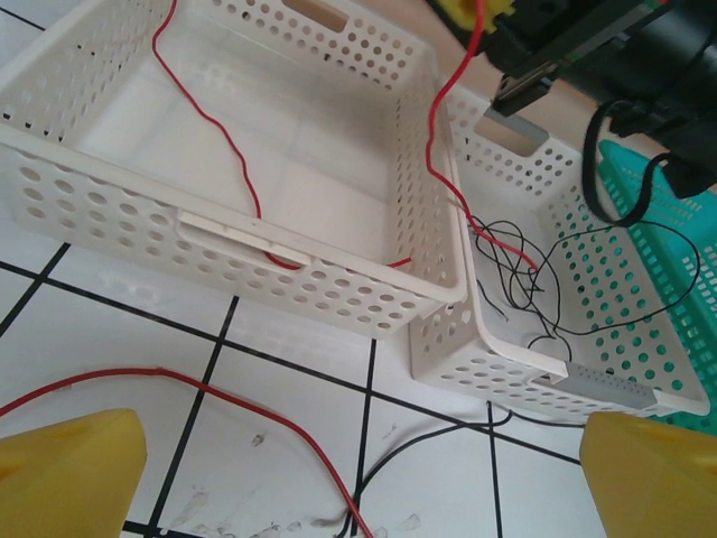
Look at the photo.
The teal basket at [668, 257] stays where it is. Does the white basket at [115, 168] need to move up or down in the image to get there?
Down.

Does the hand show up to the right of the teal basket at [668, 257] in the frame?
No.

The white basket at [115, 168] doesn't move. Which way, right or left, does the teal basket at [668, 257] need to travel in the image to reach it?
Left.

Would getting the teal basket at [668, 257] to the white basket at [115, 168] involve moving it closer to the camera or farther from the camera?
Closer.

